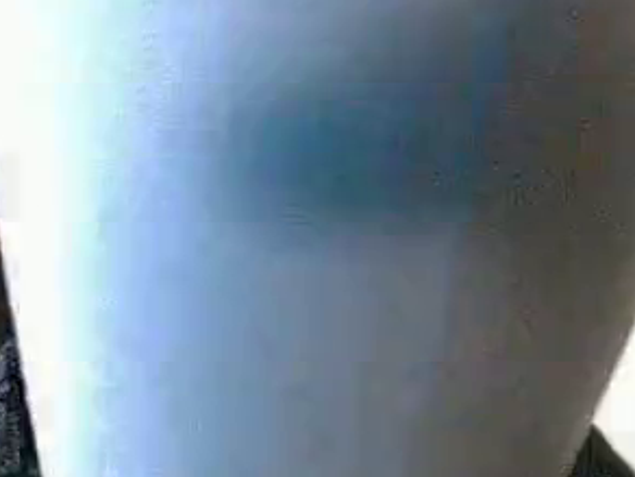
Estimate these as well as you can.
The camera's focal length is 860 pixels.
What depth does the camera see the leg at x=368, y=205 at? Tell me briefly.
Answer: I'd say 42 mm.
From the camera, how far is the point at x=194, y=186? Tell me briefly.
Answer: I'd say 42 mm.
How far does the point at x=544, y=64 lie from the point of view of this shot? Tell me briefly.
Answer: Its depth is about 40 mm.
Where along the depth axis is the point at x=492, y=81, counting from the camera? Tell me briefly.
Answer: Approximately 40 mm.
How far away does the point at x=479, y=166 sit from the point where this was shot? Tell me briefly.
Answer: Maybe 42 mm.
How far does the camera sit from the point at x=233, y=225? Tell me briefly.
Answer: 43 mm, roughly.
Checking: how far is the point at x=68, y=62 from my camera right now? Tell me briefly.
Answer: About 41 mm.
